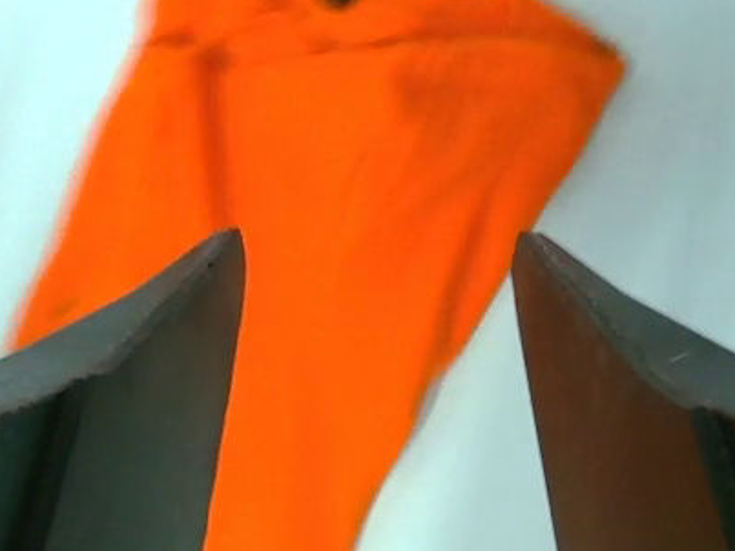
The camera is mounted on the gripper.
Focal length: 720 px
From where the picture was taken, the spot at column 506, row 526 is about 10.8 in away.
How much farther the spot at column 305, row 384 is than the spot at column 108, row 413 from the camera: 9.2 in.
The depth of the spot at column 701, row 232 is 10.3 in.
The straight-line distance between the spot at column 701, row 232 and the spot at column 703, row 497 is 8.7 in.
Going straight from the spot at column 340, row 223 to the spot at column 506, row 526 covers 5.8 in.
